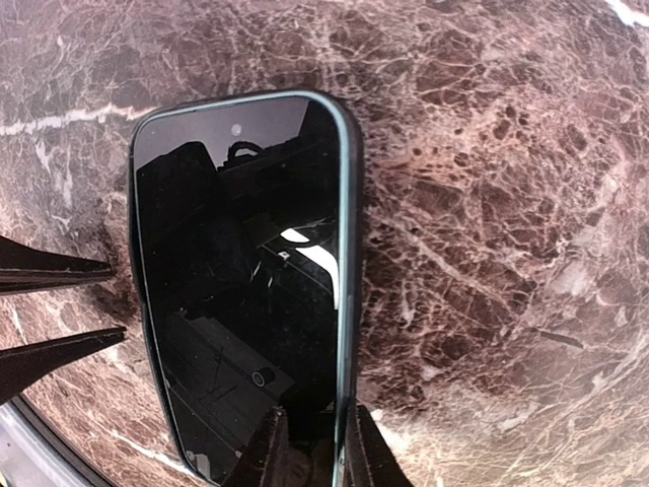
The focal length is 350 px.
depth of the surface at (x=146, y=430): 14.6 cm
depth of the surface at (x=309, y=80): 9.0 cm
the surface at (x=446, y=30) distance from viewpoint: 7.7 cm
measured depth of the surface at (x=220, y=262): 10.2 cm
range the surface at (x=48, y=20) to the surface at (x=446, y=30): 18.5 cm
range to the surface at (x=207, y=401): 11.7 cm
